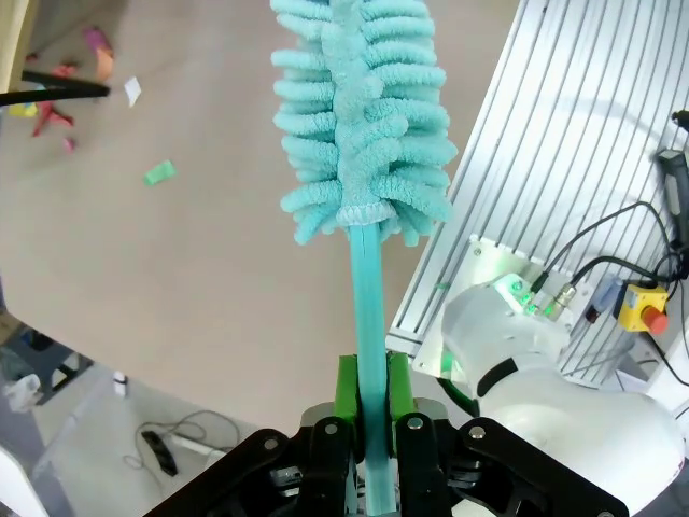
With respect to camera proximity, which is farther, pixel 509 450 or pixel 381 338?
pixel 381 338

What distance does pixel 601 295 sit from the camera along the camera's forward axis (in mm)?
555

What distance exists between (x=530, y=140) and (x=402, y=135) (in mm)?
468

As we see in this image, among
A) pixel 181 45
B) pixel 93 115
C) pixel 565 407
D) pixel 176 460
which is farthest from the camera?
pixel 176 460

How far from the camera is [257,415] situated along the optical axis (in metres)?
0.52

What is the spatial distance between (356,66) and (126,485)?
9.581 ft

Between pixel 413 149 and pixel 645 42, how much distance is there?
0.62 meters

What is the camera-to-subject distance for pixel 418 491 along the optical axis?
77 mm

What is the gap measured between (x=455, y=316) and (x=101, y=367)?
180.2 centimetres

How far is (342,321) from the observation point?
453 millimetres

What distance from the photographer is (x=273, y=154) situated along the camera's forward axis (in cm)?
38.3

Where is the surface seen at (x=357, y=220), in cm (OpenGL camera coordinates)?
(0.3, 1.4, -12.0)

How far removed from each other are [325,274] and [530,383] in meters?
0.25

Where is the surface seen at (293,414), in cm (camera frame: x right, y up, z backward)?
(-7.6, -20.8, -51.4)

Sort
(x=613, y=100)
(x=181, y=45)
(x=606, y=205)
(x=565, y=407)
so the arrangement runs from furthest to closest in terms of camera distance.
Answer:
(x=606, y=205), (x=613, y=100), (x=181, y=45), (x=565, y=407)

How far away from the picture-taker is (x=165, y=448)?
70.38 inches

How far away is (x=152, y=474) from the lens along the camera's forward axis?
194.8 centimetres

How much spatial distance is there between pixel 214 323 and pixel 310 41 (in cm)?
40.7

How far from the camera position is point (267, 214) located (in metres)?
0.41

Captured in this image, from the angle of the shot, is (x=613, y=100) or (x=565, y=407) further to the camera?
(x=613, y=100)

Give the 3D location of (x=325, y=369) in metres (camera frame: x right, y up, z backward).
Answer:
(-0.028, -0.133, -0.481)

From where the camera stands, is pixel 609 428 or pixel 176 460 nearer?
pixel 609 428

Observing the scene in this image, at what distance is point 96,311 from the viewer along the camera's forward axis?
0.47 meters
